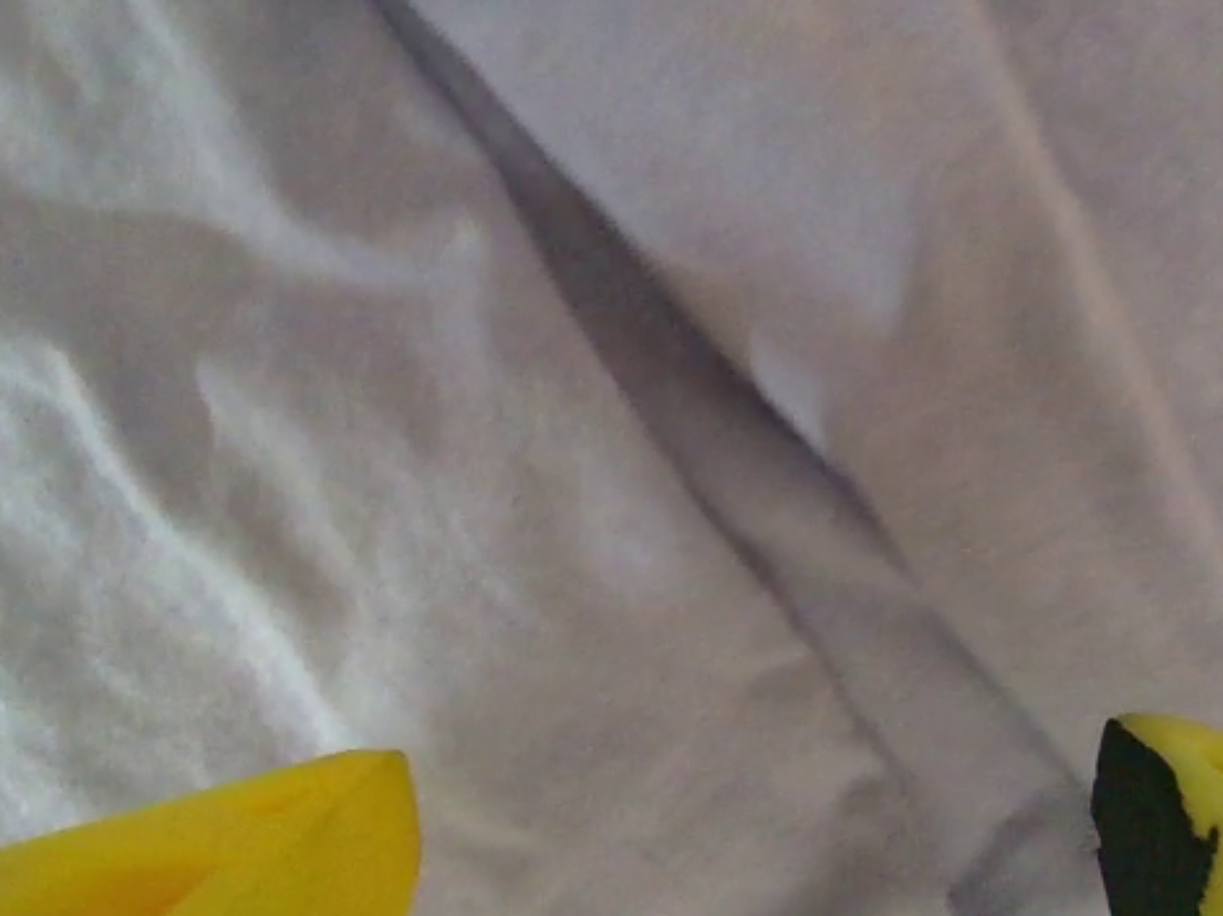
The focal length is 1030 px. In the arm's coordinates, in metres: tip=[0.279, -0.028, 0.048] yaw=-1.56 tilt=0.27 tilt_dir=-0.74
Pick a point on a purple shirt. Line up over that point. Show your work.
Purple shirt: at (703, 290)
Going straight down, the gripper lands at: (697, 592)
Gap right in the picture ≈ 0.001 m
Gap up in the picture ≈ 0.039 m
Picture right, in the arm's axes = (cos(yaw), sin(yaw)) = (cos(-1.56), sin(-1.56)) = (0.011, -1.000)
Picture up, in the arm's axes = (-sin(yaw), cos(yaw)) = (1.000, 0.011)
Move = gap right × picture right + gap up × picture up = 0.001 × (0.011, -1.000) + 0.039 × (1.000, 0.011) = (0.039, -0.001) m
Goal = tip + move = (0.279, -0.028) + (0.039, -0.001) = (0.318, -0.029) m
Length of the move = √(0.039² + (-0.001)²) = 0.039 m
Lined up already (within 0.02 m)? 0.039 ≥ 0.02, so no
